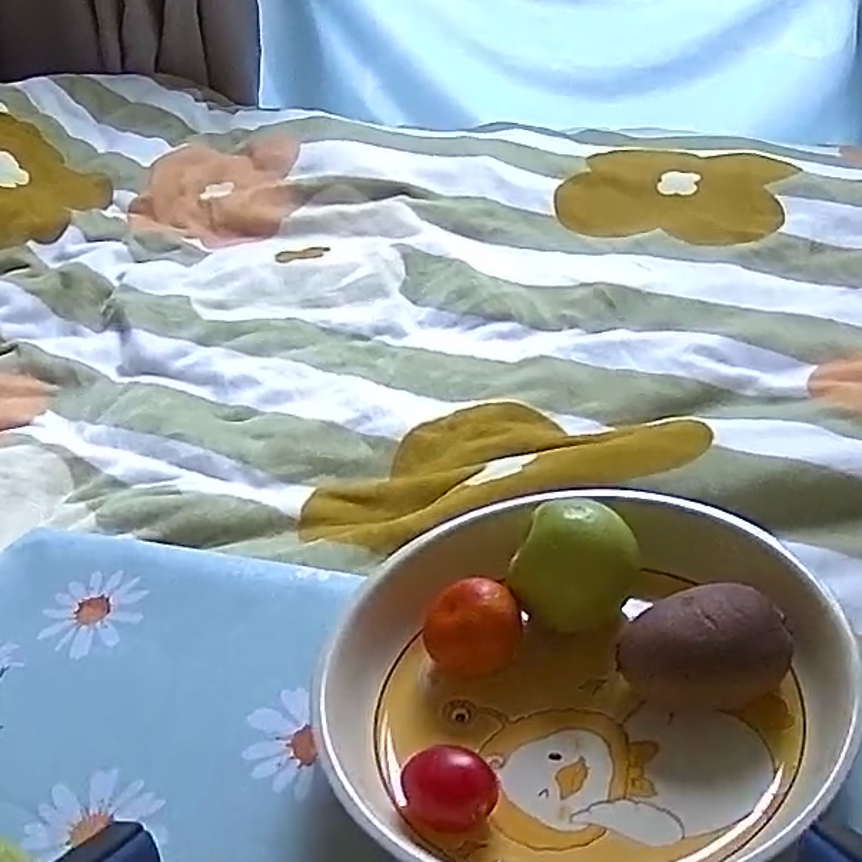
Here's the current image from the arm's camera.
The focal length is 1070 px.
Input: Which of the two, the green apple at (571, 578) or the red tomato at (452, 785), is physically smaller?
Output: red tomato
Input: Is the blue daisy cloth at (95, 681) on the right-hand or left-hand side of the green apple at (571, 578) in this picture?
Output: left
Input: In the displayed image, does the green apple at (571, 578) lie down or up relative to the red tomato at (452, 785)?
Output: up
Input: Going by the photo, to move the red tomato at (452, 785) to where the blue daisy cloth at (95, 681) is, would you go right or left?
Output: left
